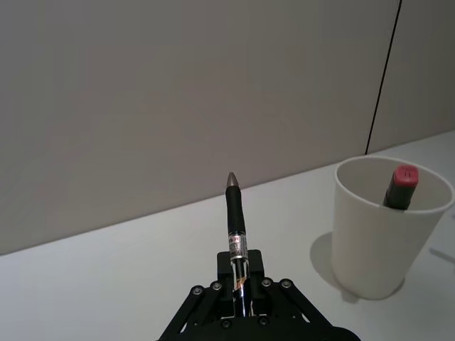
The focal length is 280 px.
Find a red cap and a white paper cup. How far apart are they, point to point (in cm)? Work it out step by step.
Red cap: pixel (405, 174), depth: about 16.9 cm
White paper cup: pixel (378, 239), depth: about 21.0 cm
Offset in the image plane: about 5.1 cm
Depth offset = 21.0 - 16.9 = 4.1 cm
Total distance = sqrt(offset in the image plane^2 + depth offset^2) = sqrt(5.1^2 + 4.1^2) = 6.5 cm
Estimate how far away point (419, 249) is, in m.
0.218
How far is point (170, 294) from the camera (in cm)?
26.7
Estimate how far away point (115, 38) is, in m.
0.272
